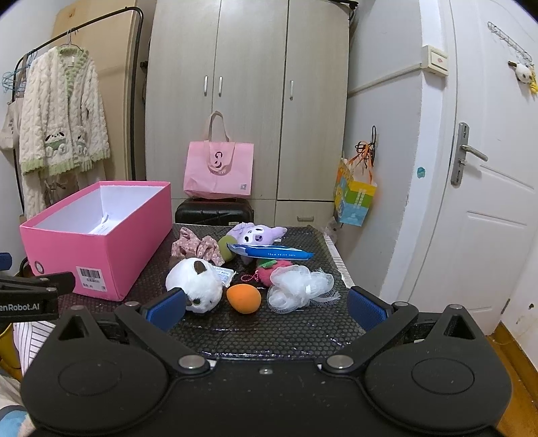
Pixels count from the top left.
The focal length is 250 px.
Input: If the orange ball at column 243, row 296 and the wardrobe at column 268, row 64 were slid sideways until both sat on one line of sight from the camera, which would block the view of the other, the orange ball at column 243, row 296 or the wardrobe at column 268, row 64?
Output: The orange ball
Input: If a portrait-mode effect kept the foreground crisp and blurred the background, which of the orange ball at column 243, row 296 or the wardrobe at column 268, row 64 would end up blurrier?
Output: The wardrobe
